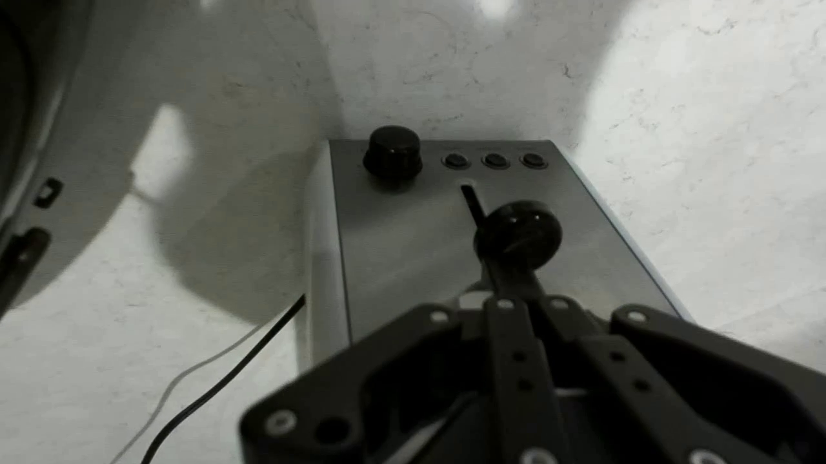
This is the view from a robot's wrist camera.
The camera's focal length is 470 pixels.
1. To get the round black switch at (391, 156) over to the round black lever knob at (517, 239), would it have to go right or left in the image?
Right.
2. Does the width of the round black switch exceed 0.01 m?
Yes.
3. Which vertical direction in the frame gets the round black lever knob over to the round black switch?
Up.
